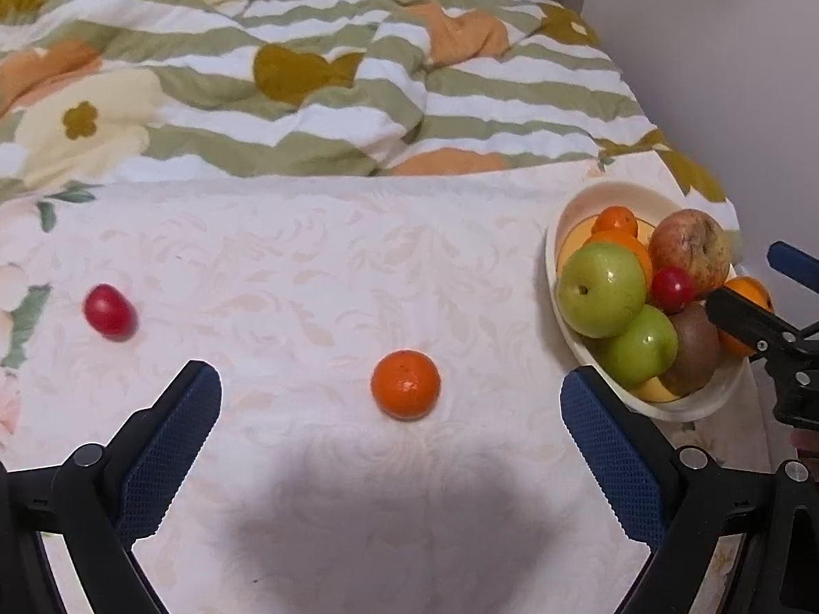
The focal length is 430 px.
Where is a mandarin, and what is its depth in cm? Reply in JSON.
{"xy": [405, 385], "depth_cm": 21.0}
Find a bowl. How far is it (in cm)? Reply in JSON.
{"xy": [586, 203], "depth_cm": 30.7}
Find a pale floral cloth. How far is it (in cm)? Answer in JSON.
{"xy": [327, 267], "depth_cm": 27.3}
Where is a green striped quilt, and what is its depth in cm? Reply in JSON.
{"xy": [327, 88], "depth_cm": 57.1}
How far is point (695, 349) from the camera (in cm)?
22.6
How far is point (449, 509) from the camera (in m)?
0.201
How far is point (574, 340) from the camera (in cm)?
23.1
